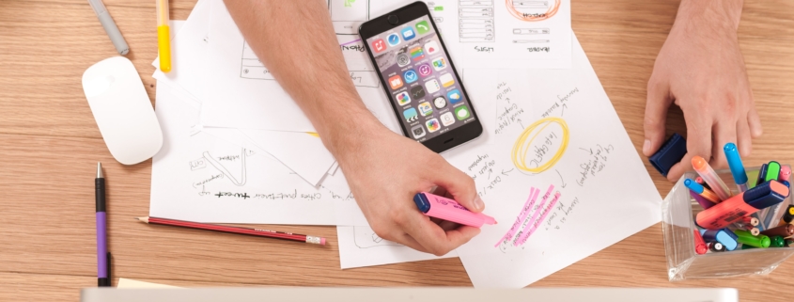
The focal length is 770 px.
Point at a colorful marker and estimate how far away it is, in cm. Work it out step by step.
Location: (742, 205)
Opposite edges: (697, 224), (787, 187)
Size in pixels = √((787 − 697)² + (224 − 187)²) = 97 px
Physical size ≈ 8.3 cm
Depth = focal length × physical size ÷ size in pixels = 770 × 8.3 ÷ 97 = 65.9 cm
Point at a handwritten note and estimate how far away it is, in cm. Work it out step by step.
Location: (555, 165)
Opposite edges: (537, 279), (576, 42)
Size in pixels = √((576 − 537)² + (279 − 42)²) = 240 px
Physical size ≈ 24.4 cm
Depth = focal length × physical size ÷ size in pixels = 770 × 24.4 ÷ 240 = 78.3 cm
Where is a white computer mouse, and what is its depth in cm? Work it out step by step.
Location: (122, 110)
Opposite edges: (101, 60), (144, 160)
Size in pixels = √((144 − 101)² + (160 − 60)²) = 109 px
Physical size ≈ 11.0 cm
Depth = focal length × physical size ÷ size in pixels = 770 × 11.0 ÷ 109 = 77.7 cm
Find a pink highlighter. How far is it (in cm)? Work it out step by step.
Location: (449, 210)
Opposite edges: (413, 198), (495, 223)
Size in pixels = √((495 − 413)² + (223 − 198)²) = 86 px
Physical size ≈ 7.8 cm
Depth = focal length × physical size ÷ size in pixels = 770 × 7.8 ÷ 86 = 69.8 cm
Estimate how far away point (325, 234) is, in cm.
76.9
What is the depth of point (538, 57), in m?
0.80
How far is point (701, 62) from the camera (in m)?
0.77
